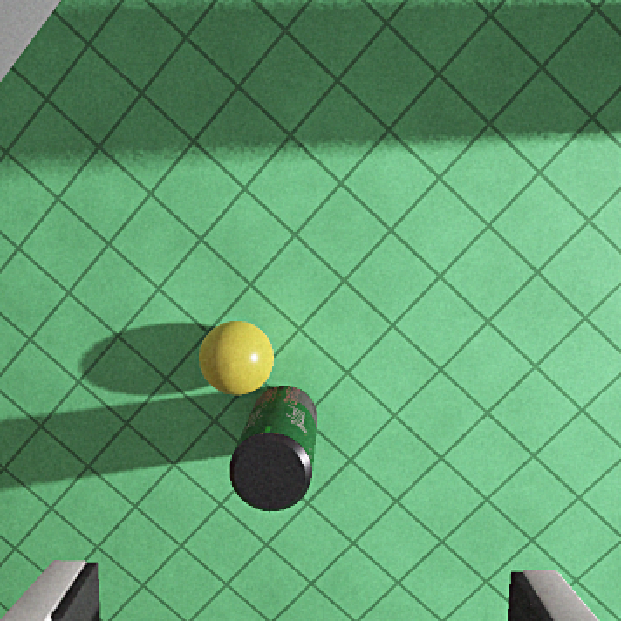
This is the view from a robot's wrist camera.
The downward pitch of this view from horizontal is 82 deg.
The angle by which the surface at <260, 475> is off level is 0 deg.
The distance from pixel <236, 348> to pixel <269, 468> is 106 millimetres.
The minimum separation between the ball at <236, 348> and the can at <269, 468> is 9 millimetres.
